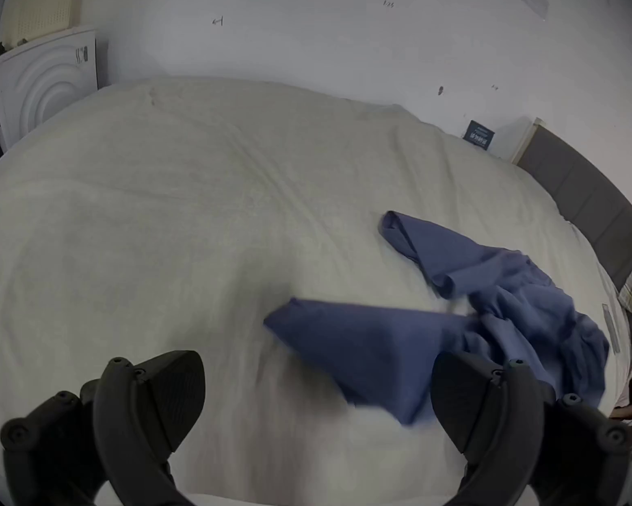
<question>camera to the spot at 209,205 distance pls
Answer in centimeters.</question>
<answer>21.5 centimeters</answer>
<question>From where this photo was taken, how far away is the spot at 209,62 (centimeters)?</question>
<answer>67.9 centimeters</answer>
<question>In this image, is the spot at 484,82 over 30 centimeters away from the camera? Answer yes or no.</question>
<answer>yes</answer>
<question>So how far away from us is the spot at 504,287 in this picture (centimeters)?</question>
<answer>20.4 centimeters</answer>
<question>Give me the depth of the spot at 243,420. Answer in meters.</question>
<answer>0.113 meters</answer>
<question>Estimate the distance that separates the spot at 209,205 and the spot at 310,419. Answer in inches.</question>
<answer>8.1 inches</answer>
